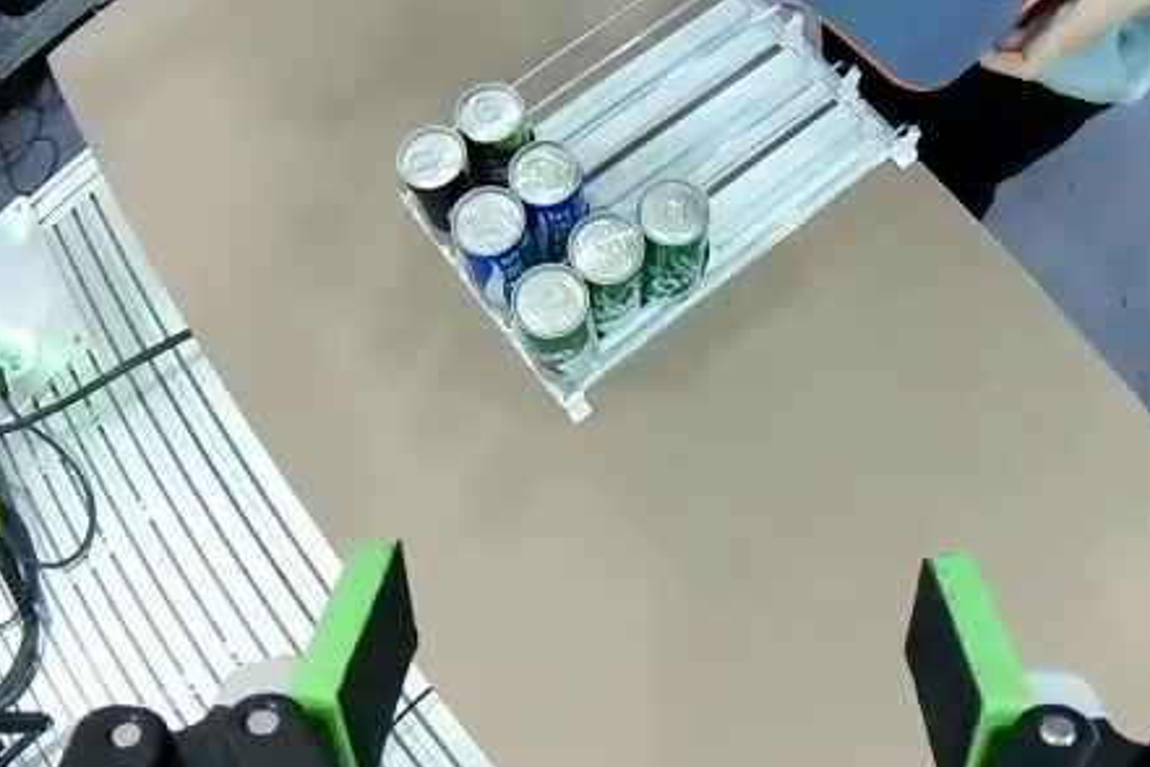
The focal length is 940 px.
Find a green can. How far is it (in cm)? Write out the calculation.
Position in the image: (551, 298)
Edges: (518, 329), (590, 314)
Span in pixels = √((590 − 518)² + (329 − 314)²) = 74 px
Physical span ≈ 4.8 cm
Distance = focal length × physical span ÷ span in pixels = 940 × 4.8 ÷ 74 = 61.0 cm
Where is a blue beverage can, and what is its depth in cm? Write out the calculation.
Position in the image: (486, 220)
Edges: (466, 259), (528, 231)
Span in pixels = √((528 − 466)² + (259 − 231)²) = 68 px
Physical span ≈ 4.6 cm
Distance = focal length × physical span ÷ span in pixels = 940 × 4.6 ÷ 68 = 63.6 cm
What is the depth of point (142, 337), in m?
0.900
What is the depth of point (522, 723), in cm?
66.4
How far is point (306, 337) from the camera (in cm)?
75.9
